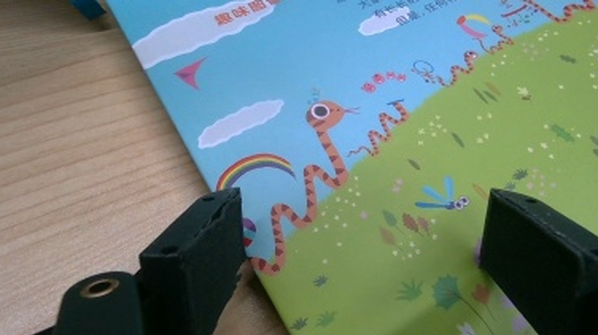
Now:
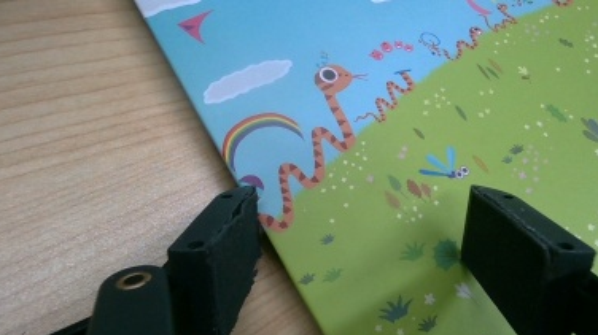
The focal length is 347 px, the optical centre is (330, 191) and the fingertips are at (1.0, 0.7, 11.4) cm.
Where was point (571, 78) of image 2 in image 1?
[576, 95]
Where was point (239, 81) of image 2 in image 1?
[232, 124]
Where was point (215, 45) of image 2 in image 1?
[210, 90]
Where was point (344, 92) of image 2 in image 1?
[336, 128]
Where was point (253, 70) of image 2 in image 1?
[246, 112]
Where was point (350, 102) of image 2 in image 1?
[342, 137]
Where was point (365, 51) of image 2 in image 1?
[356, 84]
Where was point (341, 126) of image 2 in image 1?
[333, 162]
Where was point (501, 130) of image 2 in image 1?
[502, 155]
